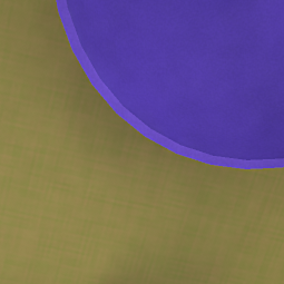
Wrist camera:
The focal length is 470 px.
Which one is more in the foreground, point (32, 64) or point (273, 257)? point (32, 64)
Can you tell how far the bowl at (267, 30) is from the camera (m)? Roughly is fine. ~0.20 metres
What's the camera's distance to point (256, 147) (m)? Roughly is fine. ~0.18 metres
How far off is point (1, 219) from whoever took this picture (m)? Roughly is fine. ~0.18 metres
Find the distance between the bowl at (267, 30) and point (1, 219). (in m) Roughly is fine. ~0.12 metres
